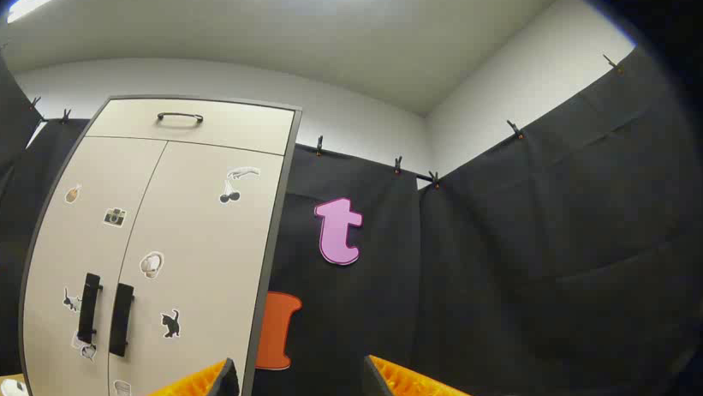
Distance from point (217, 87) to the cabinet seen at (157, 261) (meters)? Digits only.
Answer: 2.051
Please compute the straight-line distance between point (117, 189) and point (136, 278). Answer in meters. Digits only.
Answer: 0.218
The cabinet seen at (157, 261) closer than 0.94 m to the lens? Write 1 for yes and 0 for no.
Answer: 1
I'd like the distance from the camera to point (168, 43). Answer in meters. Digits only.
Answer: 1.737
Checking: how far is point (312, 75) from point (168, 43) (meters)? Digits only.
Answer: 1.438
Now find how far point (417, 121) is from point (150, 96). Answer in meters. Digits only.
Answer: 2.282
